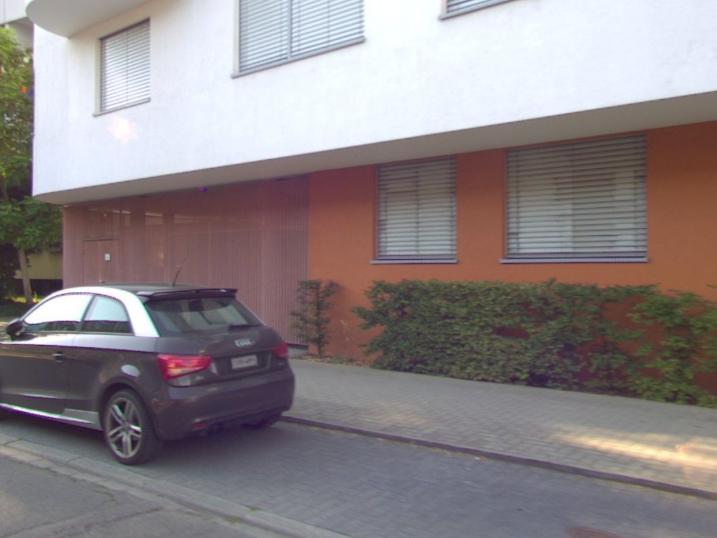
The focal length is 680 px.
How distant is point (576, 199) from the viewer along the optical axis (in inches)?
360

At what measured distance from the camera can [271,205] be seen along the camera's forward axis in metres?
12.6

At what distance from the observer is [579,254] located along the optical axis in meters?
9.02

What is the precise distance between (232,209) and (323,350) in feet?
11.7

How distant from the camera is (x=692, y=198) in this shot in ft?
26.8

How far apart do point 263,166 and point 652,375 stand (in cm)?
641

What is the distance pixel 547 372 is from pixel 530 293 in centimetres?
95

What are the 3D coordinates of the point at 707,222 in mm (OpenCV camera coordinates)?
(4022, -528, 8050)

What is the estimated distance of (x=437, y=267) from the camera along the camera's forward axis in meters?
10.3

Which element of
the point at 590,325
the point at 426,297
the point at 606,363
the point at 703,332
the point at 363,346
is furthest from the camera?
the point at 363,346

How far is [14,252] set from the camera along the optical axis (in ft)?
71.4

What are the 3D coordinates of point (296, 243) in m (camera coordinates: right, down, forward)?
(-1.11, -0.46, 12.12)

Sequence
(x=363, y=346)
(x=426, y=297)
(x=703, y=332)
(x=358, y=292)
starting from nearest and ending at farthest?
(x=703, y=332), (x=426, y=297), (x=363, y=346), (x=358, y=292)

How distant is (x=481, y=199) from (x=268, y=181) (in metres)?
4.52

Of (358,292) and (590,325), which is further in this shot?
(358,292)

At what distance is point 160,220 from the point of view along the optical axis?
47.9 feet

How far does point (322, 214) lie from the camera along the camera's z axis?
1170 cm

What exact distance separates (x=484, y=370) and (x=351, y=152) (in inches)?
138

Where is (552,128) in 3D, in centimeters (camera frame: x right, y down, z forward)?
(237, -168, 844)

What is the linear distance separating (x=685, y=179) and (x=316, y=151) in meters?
4.77

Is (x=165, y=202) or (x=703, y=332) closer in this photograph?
(x=703, y=332)

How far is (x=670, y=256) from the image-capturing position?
8321 mm

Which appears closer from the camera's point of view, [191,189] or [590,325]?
[590,325]
